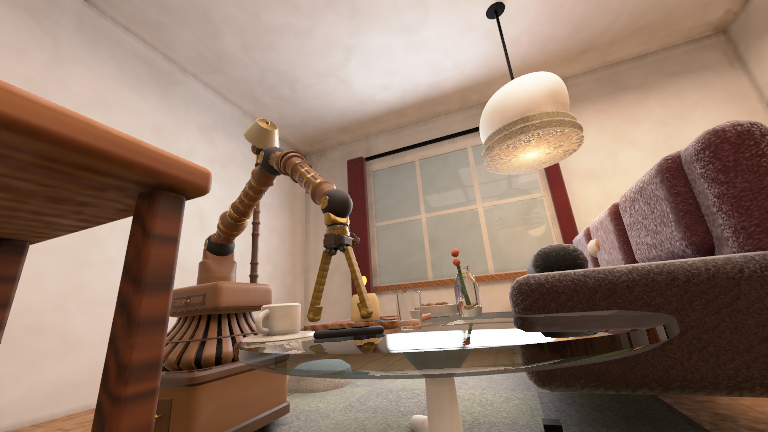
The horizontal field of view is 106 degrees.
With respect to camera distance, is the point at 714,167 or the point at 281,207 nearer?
the point at 714,167

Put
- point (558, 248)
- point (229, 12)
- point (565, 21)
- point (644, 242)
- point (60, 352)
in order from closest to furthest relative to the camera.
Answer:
point (558, 248) → point (644, 242) → point (60, 352) → point (229, 12) → point (565, 21)

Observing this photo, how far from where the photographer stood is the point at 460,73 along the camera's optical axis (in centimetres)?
363.2

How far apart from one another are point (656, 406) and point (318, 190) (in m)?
1.833

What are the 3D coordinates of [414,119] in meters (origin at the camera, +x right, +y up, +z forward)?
(0.467, 1.477, 4.465)

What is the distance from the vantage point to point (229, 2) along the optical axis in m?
2.620

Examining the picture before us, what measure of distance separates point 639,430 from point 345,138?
455.2cm

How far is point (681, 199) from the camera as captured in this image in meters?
1.180

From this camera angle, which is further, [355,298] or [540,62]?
[540,62]

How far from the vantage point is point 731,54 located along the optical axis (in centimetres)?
320.8

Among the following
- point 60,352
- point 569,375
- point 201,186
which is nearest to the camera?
point 201,186

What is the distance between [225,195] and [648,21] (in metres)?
5.086

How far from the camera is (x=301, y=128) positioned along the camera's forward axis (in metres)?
4.478

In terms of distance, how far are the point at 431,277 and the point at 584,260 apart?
272.4 cm

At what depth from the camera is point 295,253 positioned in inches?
177.65

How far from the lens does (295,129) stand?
4491mm

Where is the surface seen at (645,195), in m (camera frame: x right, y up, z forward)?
(1.249, 0.098, 1.394)

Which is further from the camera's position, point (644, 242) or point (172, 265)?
point (644, 242)

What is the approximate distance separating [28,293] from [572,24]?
203.16 inches

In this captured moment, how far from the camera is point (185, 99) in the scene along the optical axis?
127.62 inches

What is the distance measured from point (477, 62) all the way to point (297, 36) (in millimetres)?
2063

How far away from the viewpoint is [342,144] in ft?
16.377

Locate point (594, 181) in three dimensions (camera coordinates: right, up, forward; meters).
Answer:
(2.457, 0.403, 3.406)
